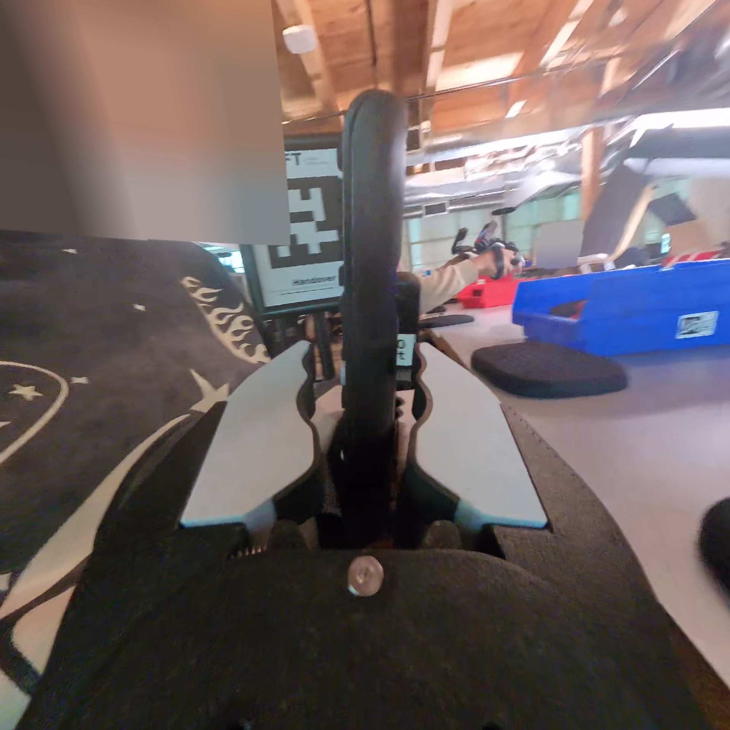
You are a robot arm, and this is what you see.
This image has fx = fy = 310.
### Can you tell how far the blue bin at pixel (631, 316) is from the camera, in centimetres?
38.0 cm

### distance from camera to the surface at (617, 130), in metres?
4.392 m

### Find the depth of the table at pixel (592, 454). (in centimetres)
20.7 cm

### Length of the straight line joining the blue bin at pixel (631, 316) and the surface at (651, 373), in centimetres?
8.8 cm

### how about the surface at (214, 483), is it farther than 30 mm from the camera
yep

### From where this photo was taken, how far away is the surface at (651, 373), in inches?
13.0 in

